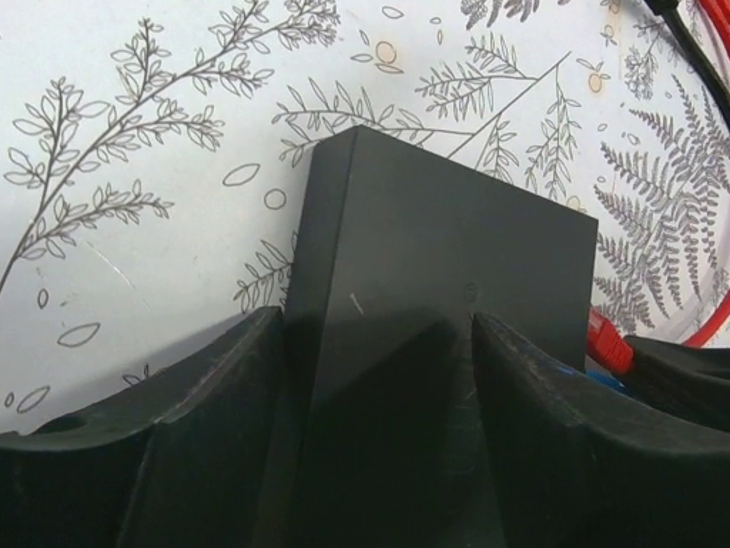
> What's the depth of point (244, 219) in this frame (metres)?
About 0.151 metres
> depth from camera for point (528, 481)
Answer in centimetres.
About 9.5 centimetres
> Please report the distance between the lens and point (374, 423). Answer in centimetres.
About 13.8 centimetres
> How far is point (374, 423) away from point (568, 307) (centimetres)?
About 8.0 centimetres
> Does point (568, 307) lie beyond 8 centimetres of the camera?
Yes
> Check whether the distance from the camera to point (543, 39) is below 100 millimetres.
No
